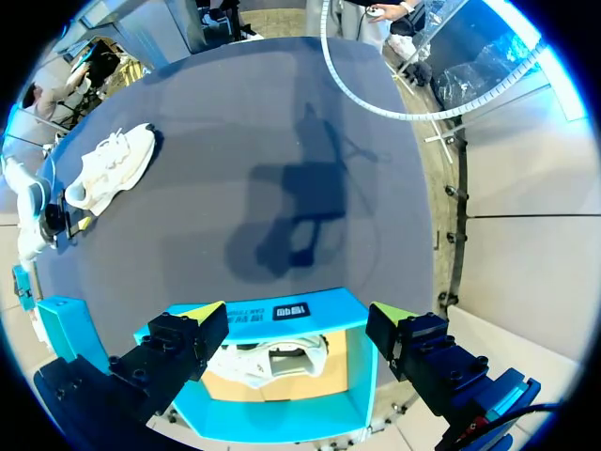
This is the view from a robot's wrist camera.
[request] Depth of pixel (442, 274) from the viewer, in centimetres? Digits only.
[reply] 124
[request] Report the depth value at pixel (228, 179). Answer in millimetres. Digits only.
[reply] 346
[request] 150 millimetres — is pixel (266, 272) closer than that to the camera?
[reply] No
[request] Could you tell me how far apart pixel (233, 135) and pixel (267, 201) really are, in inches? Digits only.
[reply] 6
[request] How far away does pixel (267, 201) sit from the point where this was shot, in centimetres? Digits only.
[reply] 35
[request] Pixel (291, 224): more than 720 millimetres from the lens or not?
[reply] No
